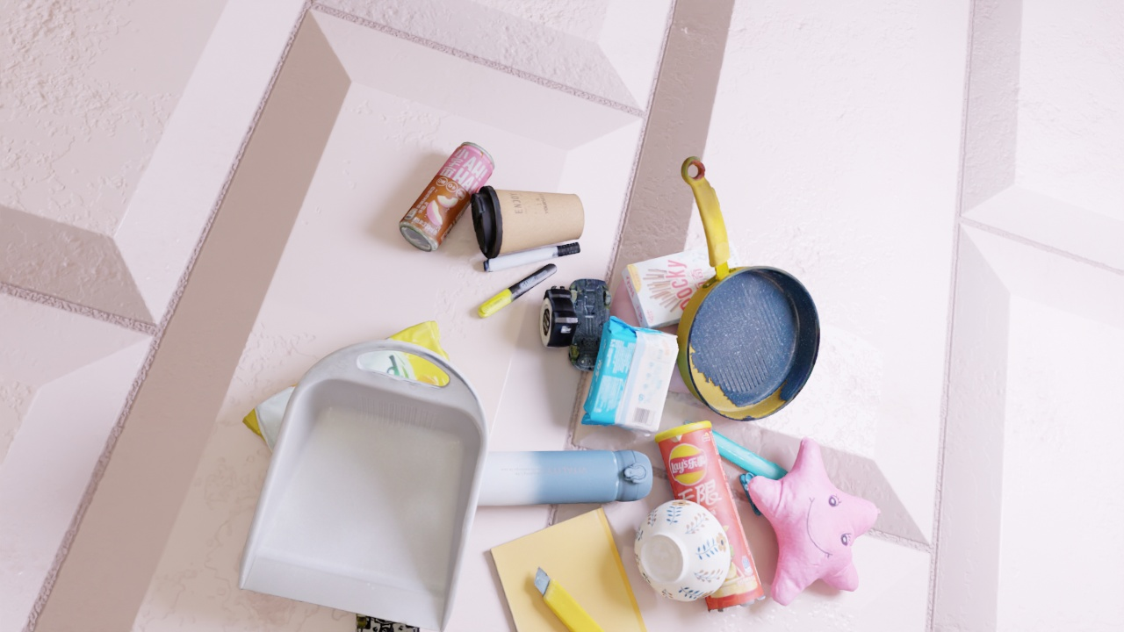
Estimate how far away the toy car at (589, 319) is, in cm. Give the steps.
Edges: (590, 278), (588, 371)
True span across the line of sight ≈ 11.9 cm
Span in the image = sqrt((590 - 588)^2 + (371 - 278)^2) = 93 px
Focal length ≈ 810 px
Distance = focal length * true span / span in the image = 810 * 11.9 / 93 = 103.6 cm
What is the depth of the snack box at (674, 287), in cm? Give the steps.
Edges: (628, 295), (714, 274)
True span across the line of sight ≈ 11.4 cm
Span in the image = sqrt((714 - 628)^2 + (295 - 274)^2) = 89 px
Distance = focal length * true span / span in the image = 810 * 11.4 / 89 = 103.8 cm
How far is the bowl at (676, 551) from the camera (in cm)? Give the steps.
Edges: (682, 499), (682, 601)
True span across the line of sight ≈ 11.6 cm
Span in the image = 601 - 499 = 102 px
Distance = focal length * true span / span in the image = 810 * 11.6 / 102 = 92.1 cm
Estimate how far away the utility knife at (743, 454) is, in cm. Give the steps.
Edges: (712, 433), (785, 474)
True span across the line of sight ≈ 10.7 cm
Span in the image = sqrt((785 - 712)^2 + (474 - 433)^2) = 84 px
Distance = focal length * true span / span in the image = 810 * 10.7 / 84 = 103.2 cm
